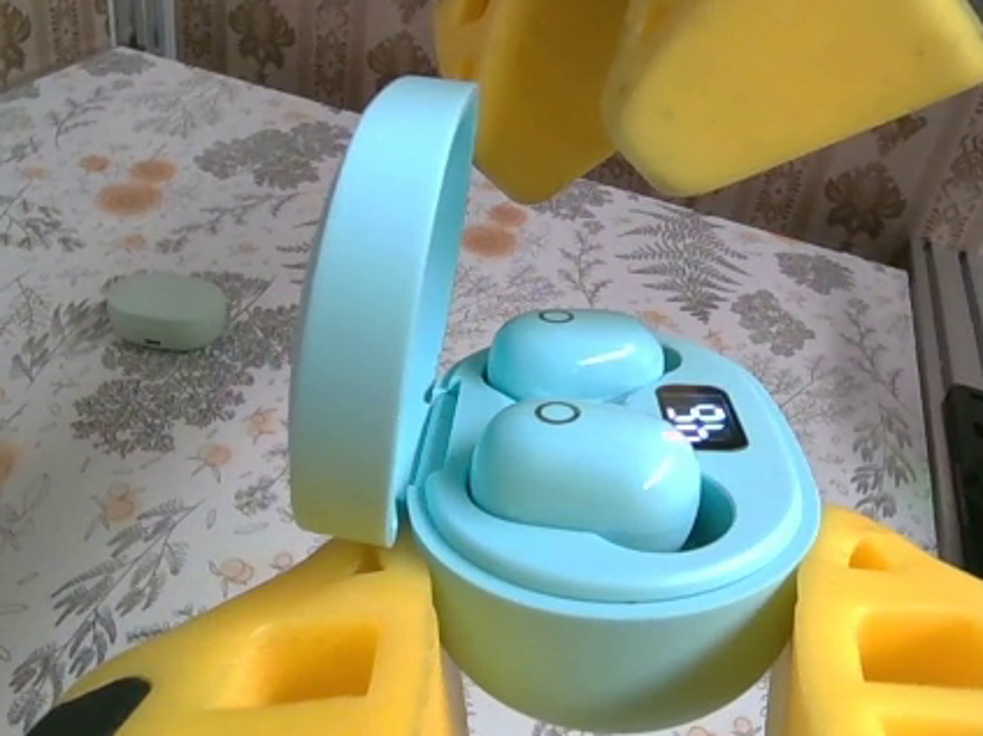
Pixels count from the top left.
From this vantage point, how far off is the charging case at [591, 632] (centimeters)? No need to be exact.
7 centimeters

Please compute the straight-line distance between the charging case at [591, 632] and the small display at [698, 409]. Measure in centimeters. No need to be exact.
3 centimeters

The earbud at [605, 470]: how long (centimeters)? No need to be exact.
2 centimeters

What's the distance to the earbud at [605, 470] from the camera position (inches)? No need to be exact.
3 inches

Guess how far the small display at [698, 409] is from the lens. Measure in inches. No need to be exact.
4 inches

